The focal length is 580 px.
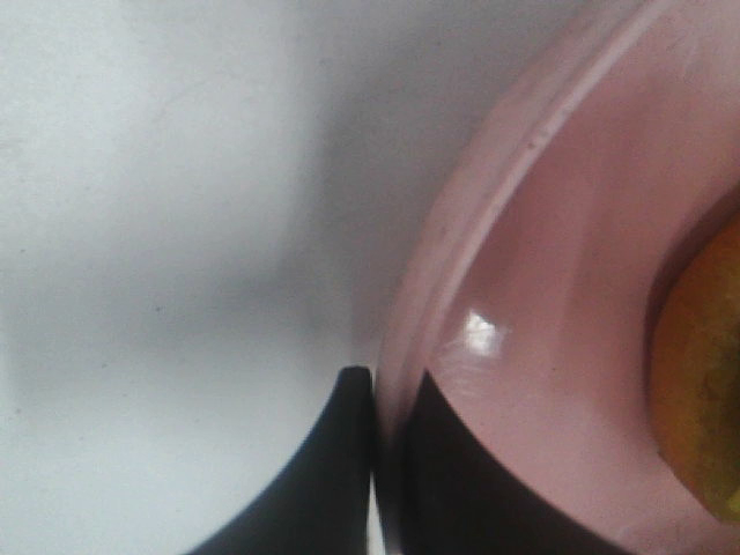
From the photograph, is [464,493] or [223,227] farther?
[223,227]

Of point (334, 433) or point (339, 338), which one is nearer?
point (334, 433)

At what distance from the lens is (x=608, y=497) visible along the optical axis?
148mm

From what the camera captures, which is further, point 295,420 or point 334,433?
point 295,420

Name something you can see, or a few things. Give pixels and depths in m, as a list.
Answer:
- burger [704, 369]: 0.129 m
- round pink plate [545, 289]: 0.127 m

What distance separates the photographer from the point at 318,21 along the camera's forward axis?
10.9 cm

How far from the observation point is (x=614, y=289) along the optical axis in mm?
132

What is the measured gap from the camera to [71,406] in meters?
0.13

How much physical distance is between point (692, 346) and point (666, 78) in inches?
2.31

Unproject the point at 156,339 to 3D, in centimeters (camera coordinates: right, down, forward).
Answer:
(-4.6, 1.8, 12.5)

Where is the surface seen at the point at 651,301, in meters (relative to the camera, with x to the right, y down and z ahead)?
(0.065, 0.010, 0.135)

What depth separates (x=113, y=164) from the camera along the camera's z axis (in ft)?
0.36

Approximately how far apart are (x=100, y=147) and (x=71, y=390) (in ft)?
0.17

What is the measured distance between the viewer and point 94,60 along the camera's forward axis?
3.99 inches

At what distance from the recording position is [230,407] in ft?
0.45

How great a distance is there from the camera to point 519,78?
0.12 m

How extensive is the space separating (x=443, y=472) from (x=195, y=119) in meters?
0.08

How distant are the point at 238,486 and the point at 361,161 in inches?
3.45
